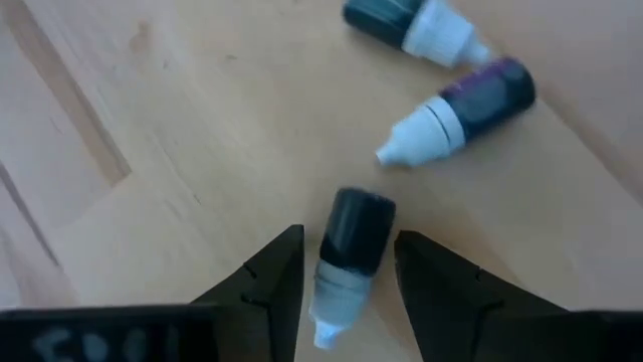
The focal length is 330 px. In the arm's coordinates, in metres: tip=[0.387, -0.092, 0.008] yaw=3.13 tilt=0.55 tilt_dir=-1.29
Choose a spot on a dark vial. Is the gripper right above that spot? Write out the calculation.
Dark vial: pixel (346, 255)
Going straight down, the gripper lands at: (354, 241)
Gap right in the image ≈ -0.001 m
Gap up in the image ≈ -0.004 m
Image right, in the arm's axes = (cos(yaw), sin(yaw)) = (cos(3.13), sin(3.13)) = (-1.000, 0.012)
Image up, in the arm's axes = (-sin(yaw), cos(yaw)) = (-0.012, -1.000)
Move = gap right · image right + gap up · image up = -0.001 · (-1.000, 0.012) + (-0.004) · (-0.012, -1.000) = (0.001, 0.004) m
New position = tip + move = (0.387, -0.092) + (0.001, 0.004) = (0.388, -0.088) m
Distance to move = √(0.001² + 0.004²) = 0.004 m
Lined up (within 0.02 m)? 0.004 < 0.02, so yes
